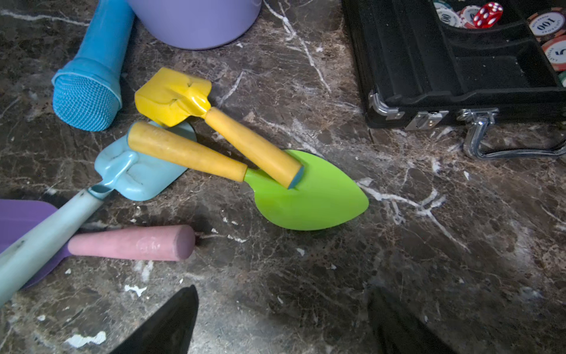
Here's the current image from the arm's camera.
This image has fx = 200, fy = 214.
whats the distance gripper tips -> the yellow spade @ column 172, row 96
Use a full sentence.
Right now, the yellow spade @ column 172, row 96 is 194 mm from the gripper tips.

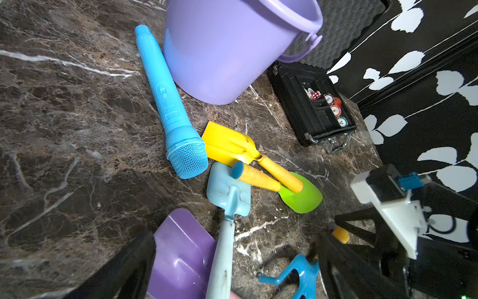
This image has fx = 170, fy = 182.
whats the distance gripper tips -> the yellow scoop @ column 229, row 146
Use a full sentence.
Right now, the yellow scoop @ column 229, row 146 is 169 mm from the gripper tips.

